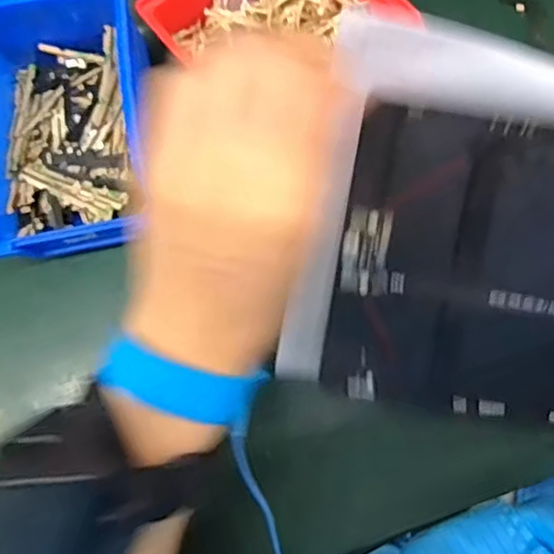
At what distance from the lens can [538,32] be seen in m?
0.361

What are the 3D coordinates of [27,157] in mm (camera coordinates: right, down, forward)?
(-148, -75, 368)

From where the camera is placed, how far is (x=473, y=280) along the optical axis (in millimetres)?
284

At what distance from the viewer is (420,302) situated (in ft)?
0.958

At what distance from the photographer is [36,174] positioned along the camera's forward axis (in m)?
0.365

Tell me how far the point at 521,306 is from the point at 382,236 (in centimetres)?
8.0

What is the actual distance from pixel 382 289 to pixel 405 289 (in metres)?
0.012

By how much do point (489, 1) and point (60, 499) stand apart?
14.70 inches

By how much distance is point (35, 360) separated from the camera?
385 mm

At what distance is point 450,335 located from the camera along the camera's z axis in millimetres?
298

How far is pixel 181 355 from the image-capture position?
23.0 cm

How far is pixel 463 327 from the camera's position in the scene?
296 mm

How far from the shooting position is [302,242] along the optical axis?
20.4cm

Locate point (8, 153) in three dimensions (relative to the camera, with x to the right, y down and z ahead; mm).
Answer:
(-159, -77, 367)

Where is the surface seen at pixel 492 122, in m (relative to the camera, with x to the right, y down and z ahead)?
(0.100, -0.072, 0.250)

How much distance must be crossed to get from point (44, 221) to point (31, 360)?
3.30 inches

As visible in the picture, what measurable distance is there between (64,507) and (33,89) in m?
0.276

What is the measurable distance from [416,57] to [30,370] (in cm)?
29.1
